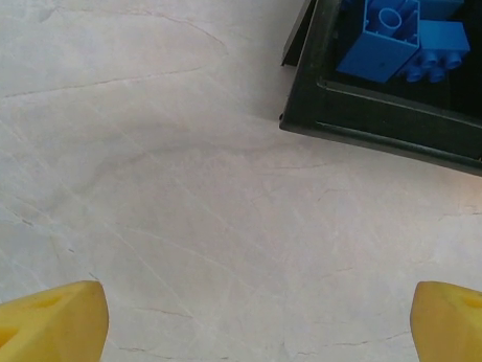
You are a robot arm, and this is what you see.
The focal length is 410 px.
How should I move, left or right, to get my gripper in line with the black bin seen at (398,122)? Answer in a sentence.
For alignment with the black bin seen at (398,122), the direction of travel is right.
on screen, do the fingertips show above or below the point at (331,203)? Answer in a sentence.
The fingertips appear below the point at (331,203) in the picture.
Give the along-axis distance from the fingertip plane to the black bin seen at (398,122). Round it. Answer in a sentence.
The remaining forward travel before the fingers are even with the black bin seen at (398,122) is 12 cm.
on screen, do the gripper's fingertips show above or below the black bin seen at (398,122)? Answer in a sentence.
The gripper's fingertips appear below the black bin seen at (398,122) in the shot.
